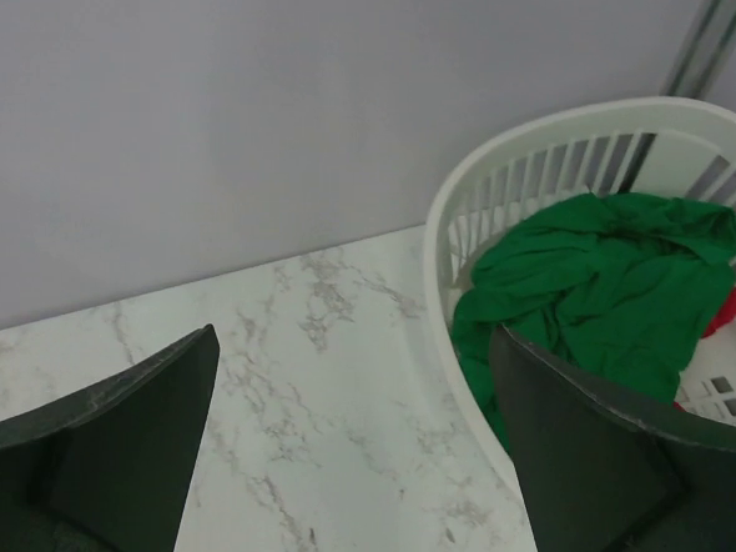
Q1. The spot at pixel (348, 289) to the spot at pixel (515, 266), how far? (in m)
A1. approx. 0.199 metres

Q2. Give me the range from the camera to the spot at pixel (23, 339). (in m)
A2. approx. 0.612 metres

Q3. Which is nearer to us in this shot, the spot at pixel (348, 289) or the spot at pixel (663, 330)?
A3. the spot at pixel (663, 330)

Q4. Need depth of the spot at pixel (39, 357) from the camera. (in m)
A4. approx. 0.594 metres

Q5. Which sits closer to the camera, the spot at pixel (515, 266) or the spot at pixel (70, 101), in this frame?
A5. the spot at pixel (70, 101)

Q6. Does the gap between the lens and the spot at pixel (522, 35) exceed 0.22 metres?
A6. yes

